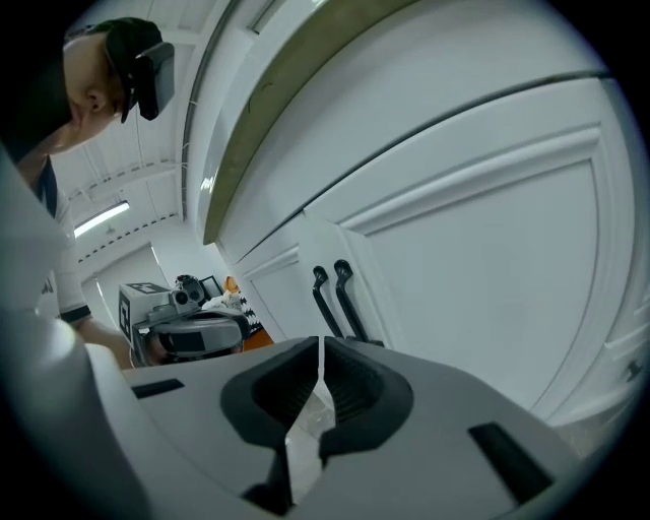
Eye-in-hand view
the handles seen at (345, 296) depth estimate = 5.9 inches.
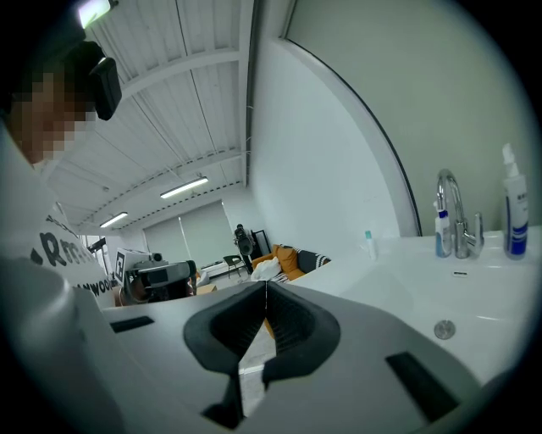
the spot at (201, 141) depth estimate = 72.9 inches.
